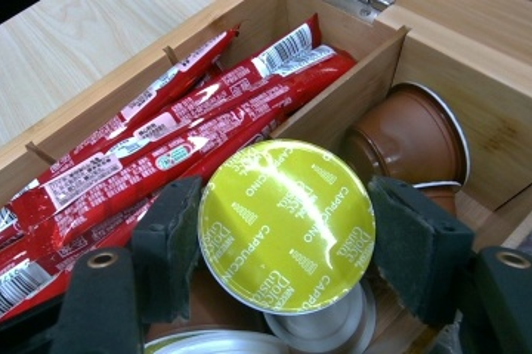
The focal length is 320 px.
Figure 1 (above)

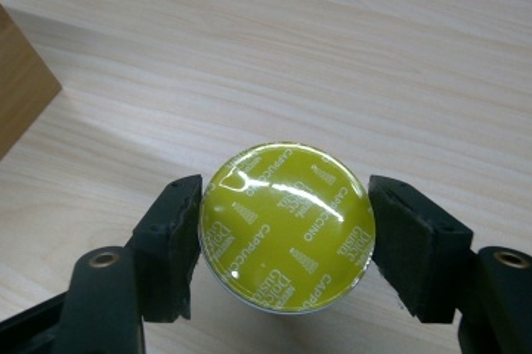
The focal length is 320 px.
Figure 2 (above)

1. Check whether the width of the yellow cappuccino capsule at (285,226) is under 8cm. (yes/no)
Yes.
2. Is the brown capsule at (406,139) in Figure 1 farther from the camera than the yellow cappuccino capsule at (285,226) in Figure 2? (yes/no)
Yes.
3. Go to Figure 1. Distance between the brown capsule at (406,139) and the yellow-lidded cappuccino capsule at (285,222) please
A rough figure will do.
Approximately 7cm.
